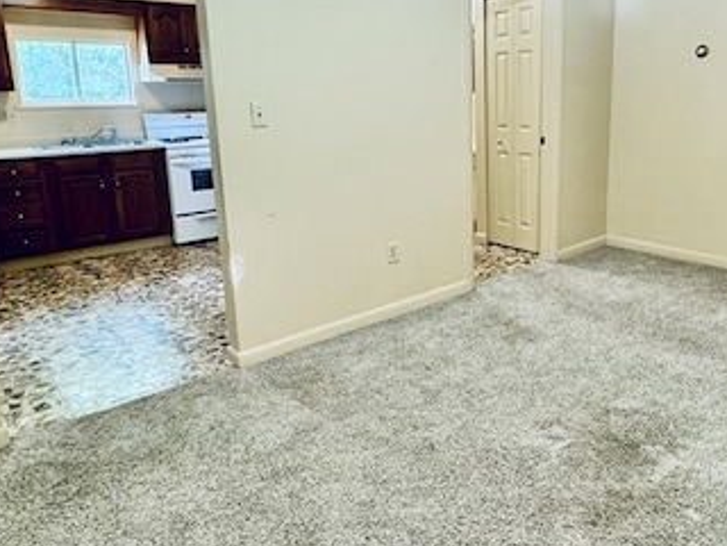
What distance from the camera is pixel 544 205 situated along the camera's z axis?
4308 mm

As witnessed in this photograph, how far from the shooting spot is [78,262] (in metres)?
5.17

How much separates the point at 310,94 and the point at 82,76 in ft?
11.3

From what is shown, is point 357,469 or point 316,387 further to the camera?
point 316,387

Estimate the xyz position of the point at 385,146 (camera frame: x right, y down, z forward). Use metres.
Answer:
(0.15, -0.73, 3.23)

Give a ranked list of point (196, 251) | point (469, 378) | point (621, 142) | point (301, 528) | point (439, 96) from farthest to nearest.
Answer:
1. point (196, 251)
2. point (621, 142)
3. point (439, 96)
4. point (469, 378)
5. point (301, 528)

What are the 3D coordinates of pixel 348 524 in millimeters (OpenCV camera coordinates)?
(-19, 764, 1915)

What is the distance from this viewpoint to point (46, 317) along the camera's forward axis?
3949 millimetres

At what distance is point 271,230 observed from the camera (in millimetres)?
2974

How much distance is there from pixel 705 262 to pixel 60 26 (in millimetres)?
5639

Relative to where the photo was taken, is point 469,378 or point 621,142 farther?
point 621,142

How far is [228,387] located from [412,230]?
1.34 meters

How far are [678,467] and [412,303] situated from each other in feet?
6.17

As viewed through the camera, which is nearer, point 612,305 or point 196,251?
point 612,305

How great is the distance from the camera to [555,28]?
381 centimetres

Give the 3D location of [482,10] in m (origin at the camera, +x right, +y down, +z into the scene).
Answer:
(1.00, -2.18, 4.45)

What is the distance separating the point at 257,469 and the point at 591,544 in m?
1.17

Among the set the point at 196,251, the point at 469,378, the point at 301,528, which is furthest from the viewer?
the point at 196,251

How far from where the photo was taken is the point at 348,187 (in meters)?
3.16

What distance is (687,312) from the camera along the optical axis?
125 inches

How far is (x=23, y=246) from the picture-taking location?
489 centimetres

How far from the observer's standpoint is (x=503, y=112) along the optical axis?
177 inches

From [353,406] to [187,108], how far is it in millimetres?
4316
